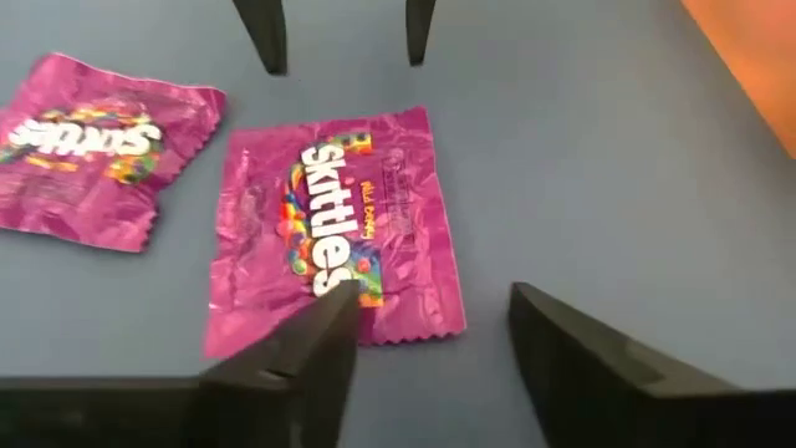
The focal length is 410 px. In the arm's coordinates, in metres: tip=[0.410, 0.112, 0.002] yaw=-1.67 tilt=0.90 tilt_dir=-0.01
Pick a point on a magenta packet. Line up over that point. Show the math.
Magenta packet: pixel (103, 131)
Going straight down, the gripper lands at: (440, 298)
Offset right in the image ≈ -0.114 m
Offset up in the image ≈ 0.059 m
Image right, in the arm's axes = (cos(yaw), sin(yaw)) = (cos(-1.67), sin(-1.67)) = (-0.099, -0.995)
Image up, in the arm's axes = (-sin(yaw), cos(yaw)) = (0.995, -0.099)
Move = offset right × image right + offset up × image up = -0.114 × (-0.099, -0.995) + 0.059 × (0.995, -0.099) = (0.070, 0.108) m
Goal = tip + move = (0.410, 0.112) + (0.070, 0.108) = (0.480, 0.220) m
Length of the move = √(0.070² + 0.108²) = 0.129 m
Lined up to begin with (within 0.02 m)? 0.129 ≥ 0.02, so no
